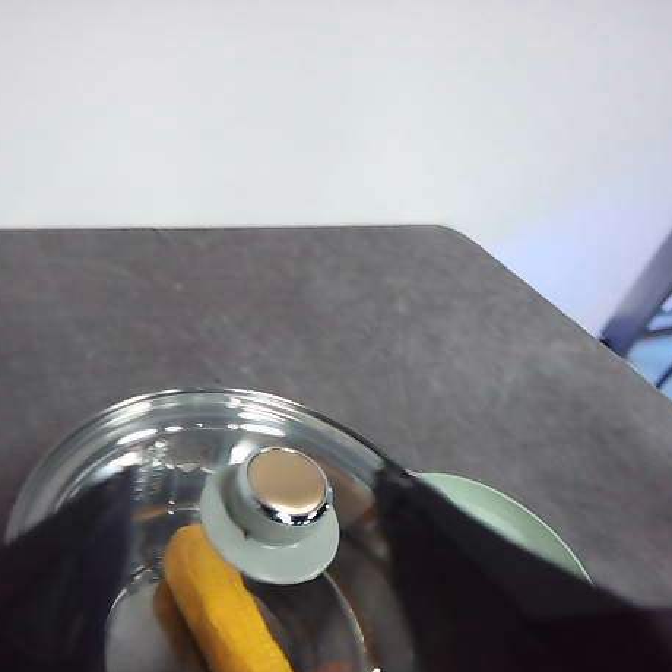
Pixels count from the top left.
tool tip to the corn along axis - 14.5cm
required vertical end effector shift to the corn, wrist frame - down by 16.8cm
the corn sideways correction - left by 1.6cm
